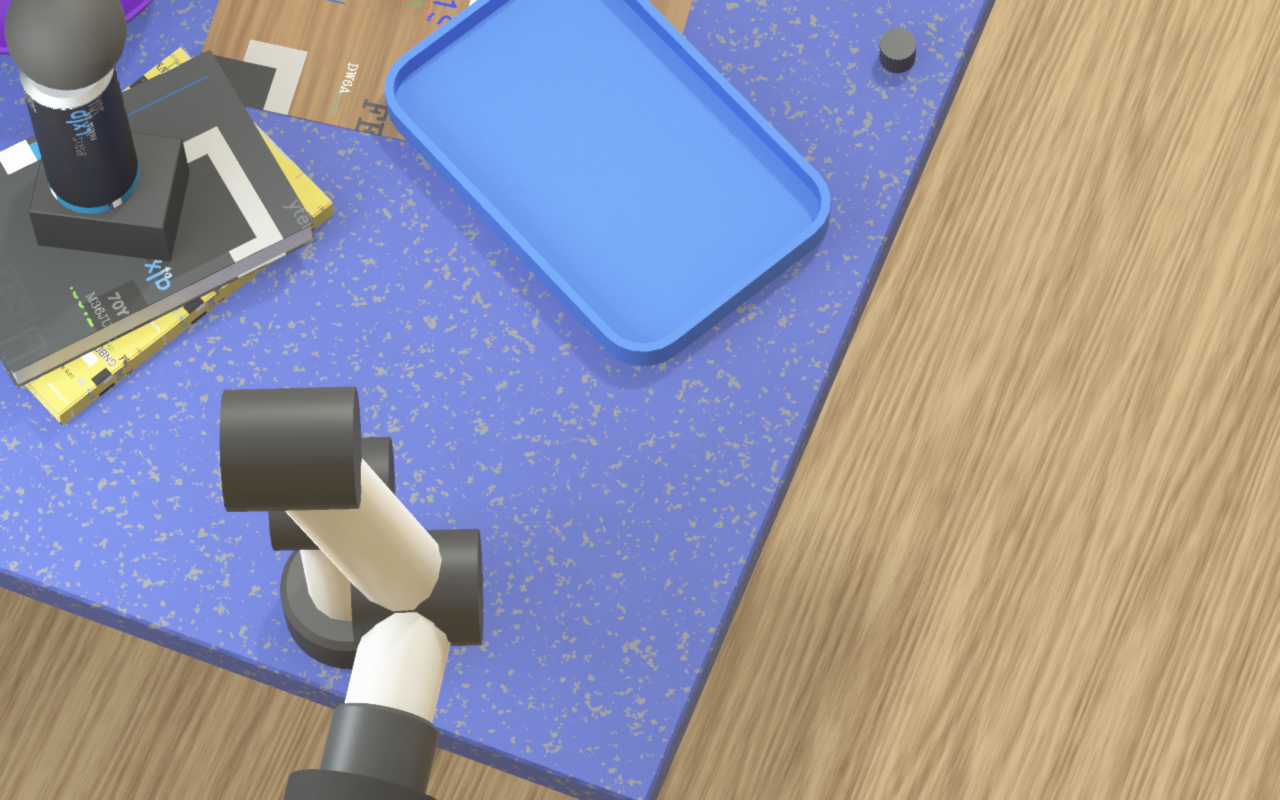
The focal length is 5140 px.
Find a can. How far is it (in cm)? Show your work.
Pixel: (84, 143)
Edges: (38, 146), (128, 124)
Size in pixels = √((128 − 38)² + (146 − 124)²) = 93 px
Real size ≈ 5.2 cm
Distance = focal length × real size / size in pixels = 5140 × 5.2 / 93 = 287.4 cm
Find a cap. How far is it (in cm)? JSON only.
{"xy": [897, 50], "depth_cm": 306.3}
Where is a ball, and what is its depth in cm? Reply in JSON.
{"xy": [65, 40], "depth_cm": 278.4}
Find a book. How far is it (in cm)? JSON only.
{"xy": [211, 241], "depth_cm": 299.6}
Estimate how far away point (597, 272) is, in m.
3.018
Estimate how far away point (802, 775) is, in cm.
374.0
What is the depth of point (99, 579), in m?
2.945
